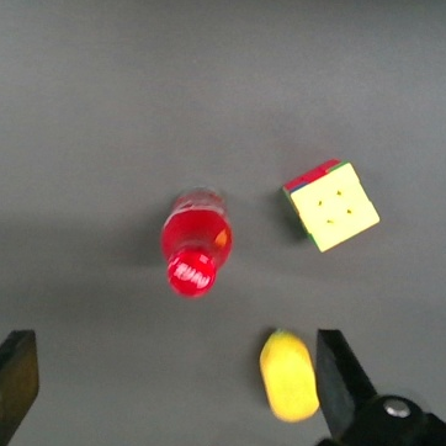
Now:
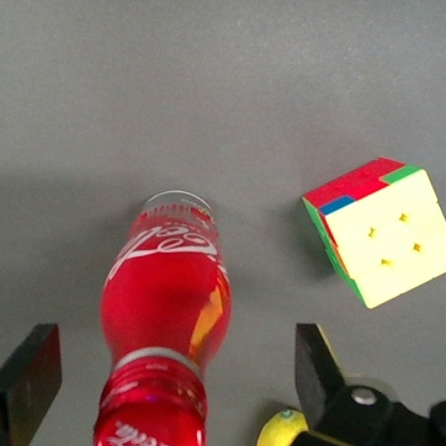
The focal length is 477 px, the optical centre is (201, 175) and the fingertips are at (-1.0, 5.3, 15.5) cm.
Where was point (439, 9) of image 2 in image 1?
[363, 62]
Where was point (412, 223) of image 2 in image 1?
[344, 196]
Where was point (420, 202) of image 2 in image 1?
[349, 183]
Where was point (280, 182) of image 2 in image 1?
[267, 178]
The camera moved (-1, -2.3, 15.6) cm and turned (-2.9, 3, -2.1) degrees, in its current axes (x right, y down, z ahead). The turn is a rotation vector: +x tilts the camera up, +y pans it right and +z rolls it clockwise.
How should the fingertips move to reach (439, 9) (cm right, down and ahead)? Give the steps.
In image 1: (363, 62)
Lens distortion: small
Without the rotation = (363, 62) rotated by (2.9, -3, 2.1) degrees = (342, 44)
Disparity in x = 342 - 439 = -97 px
Pixels from centre = 342 - 201 = 141 px
Depth = (focal length * move right - pixels from centre * move ahead) / disparity = (477 * (-1) - 141 * 15.6) / (-97) = (-477 - 2199.6) / (-97) = -2676.6 / (-97) = 27.6 cm
Right of the camera ≈ 13.9 cm
Down from the camera ≈ -9.8 cm
Offset = (right, down, depth) - fingertips = (13.9, -9.8, 27.6) - (-1.0, 5.3, 15.5) = (14.9, -15.1, 12.1) cm
Is that point where the fingertips would close? no
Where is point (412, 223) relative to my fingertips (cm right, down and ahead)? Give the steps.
In image 1: (344, 196)
Lens distortion: small
Without the rotation = (344, 196) rotated by (2.9, -3, 2.1) degrees = (317, 176)
Disparity in x = 317 - 412 = -95 px
Pixels from centre = 317 - 201 = 116 px
Depth = (focal length * move right - pixels from centre * move ahead) / disparity = (477 * (-1) - 116 * 15.6) / (-95) = (-477 - 1809.6) / (-95) = -2286.6 / (-95) = 24.1 cm
Right of the camera = (x - centre x) * depth / focal length = (412 - 201) * 24.1 / 477 = 10.7 cm
Down from the camera = (y - centre y) * depth / focal length = (223 - 175) * 24.1 / 477 = 2.4 cm
Offset = (right, down, depth) - fingertips = (10.7, 2.4, 24.1) - (-1.0, 5.3, 15.5) = (11.7, -2.9, 8.6) cm
Is that point where the fingertips would close? no
